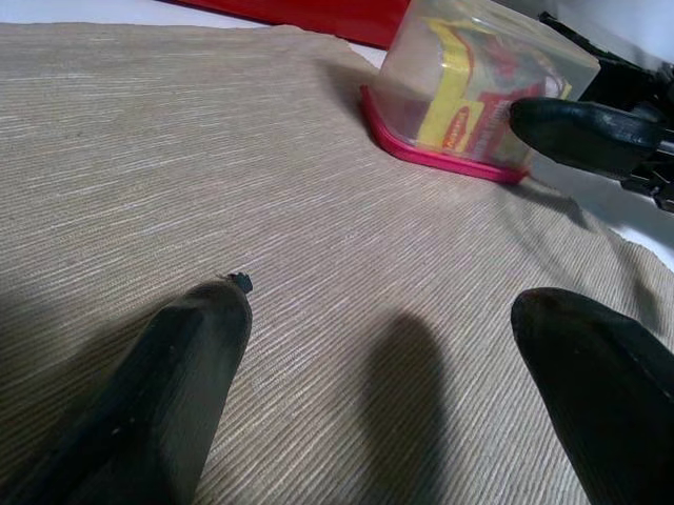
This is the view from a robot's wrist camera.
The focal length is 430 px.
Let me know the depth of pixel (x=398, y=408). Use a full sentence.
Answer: From the lens, pixel (x=398, y=408) is about 10.6 cm away.
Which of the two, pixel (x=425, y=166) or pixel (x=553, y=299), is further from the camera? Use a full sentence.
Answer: Between pixel (x=425, y=166) and pixel (x=553, y=299), the greater distance from the camera belongs to pixel (x=425, y=166).
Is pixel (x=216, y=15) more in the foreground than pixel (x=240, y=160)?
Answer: Nope.
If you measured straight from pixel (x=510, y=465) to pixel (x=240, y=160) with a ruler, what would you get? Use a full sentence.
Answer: Measured point to point, pixel (x=510, y=465) and pixel (x=240, y=160) are 12.9 cm apart.
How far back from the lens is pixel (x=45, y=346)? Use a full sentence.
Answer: In this image, the depth of pixel (x=45, y=346) is roughly 9.1 cm.
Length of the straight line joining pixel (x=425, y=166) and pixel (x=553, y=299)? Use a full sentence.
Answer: The distance from pixel (x=425, y=166) to pixel (x=553, y=299) is 13.1 cm.
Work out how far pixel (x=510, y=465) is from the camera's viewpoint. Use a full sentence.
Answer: The depth of pixel (x=510, y=465) is 10.6 cm.
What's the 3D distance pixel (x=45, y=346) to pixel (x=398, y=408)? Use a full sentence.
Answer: Measured point to point, pixel (x=45, y=346) and pixel (x=398, y=408) are 8.1 cm apart.
